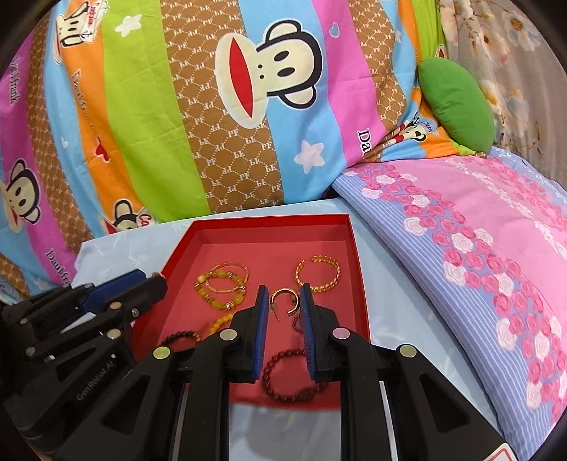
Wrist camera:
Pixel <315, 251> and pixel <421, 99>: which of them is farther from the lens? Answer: pixel <421, 99>
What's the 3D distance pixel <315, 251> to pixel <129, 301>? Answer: 250 millimetres
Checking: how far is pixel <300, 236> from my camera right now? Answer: 326 millimetres
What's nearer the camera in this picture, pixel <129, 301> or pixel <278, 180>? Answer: pixel <129, 301>
